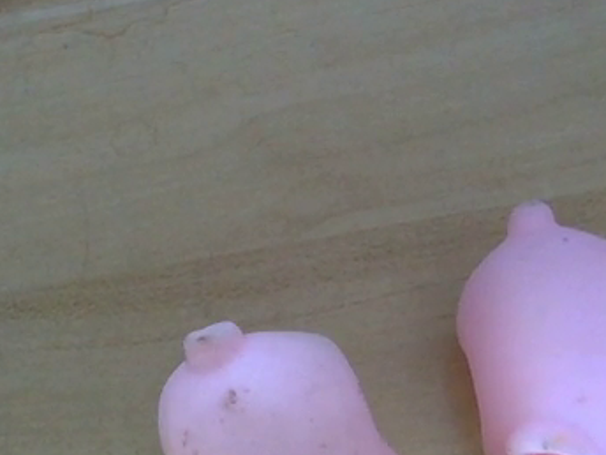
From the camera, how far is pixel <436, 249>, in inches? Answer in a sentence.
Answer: From the lens, pixel <436, 249> is about 5.0 inches away.
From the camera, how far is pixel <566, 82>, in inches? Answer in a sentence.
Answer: From the lens, pixel <566, 82> is about 5.5 inches away.
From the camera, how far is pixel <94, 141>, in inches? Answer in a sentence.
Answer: From the lens, pixel <94, 141> is about 5.6 inches away.
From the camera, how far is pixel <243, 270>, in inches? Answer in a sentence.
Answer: From the lens, pixel <243, 270> is about 5.0 inches away.
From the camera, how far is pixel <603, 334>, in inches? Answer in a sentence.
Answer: From the lens, pixel <603, 334> is about 3.6 inches away.
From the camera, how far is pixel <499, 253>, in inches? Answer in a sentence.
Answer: From the lens, pixel <499, 253> is about 4.1 inches away.
